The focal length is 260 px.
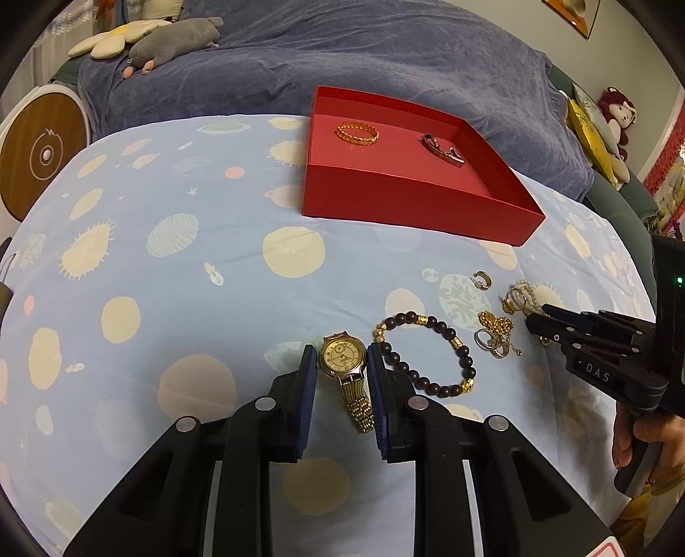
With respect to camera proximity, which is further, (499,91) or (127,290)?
(499,91)

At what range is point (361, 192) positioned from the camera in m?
0.191

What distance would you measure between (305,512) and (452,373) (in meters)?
0.124

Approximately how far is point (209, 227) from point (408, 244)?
162 mm

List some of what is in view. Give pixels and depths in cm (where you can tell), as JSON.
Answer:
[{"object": "dark clip", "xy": [436, 150], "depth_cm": 32.1}, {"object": "gold bangle", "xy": [357, 133]}, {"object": "light blue planet-print cloth", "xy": [171, 279], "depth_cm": 15.7}, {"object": "blue-grey cover", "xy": [342, 56]}, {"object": "dark bead bracelet", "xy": [428, 355]}, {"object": "red box", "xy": [410, 205], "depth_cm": 20.4}]

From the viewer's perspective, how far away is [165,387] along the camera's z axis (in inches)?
4.71

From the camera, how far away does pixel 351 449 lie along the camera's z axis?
124mm

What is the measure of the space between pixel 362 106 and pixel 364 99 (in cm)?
1.1

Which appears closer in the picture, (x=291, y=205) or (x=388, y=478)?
(x=388, y=478)

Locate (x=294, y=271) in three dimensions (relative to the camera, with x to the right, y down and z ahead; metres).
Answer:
(-0.034, -0.011, 0.179)

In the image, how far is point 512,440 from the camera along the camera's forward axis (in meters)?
0.052

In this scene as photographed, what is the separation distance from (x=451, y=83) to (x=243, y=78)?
74.7 cm

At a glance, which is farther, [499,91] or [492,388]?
[499,91]

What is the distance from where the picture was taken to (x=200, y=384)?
0.127 m

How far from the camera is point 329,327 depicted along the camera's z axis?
0.531 feet

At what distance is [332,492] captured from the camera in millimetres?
109

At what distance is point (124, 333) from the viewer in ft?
0.422

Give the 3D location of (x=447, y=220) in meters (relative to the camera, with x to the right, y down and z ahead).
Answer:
(0.092, -0.060, 0.219)
